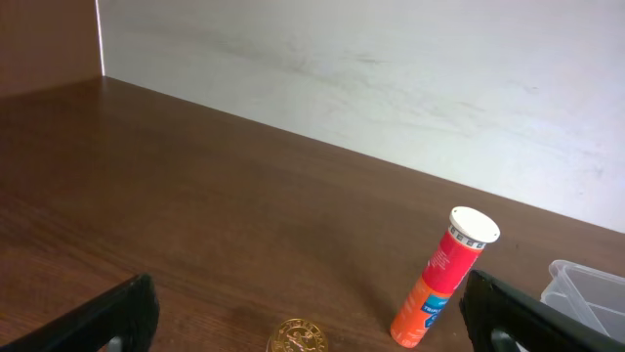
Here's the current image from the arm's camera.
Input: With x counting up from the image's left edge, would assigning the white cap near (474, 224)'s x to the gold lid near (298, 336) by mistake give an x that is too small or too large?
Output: too large
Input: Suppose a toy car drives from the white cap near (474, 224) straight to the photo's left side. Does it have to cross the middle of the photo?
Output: yes
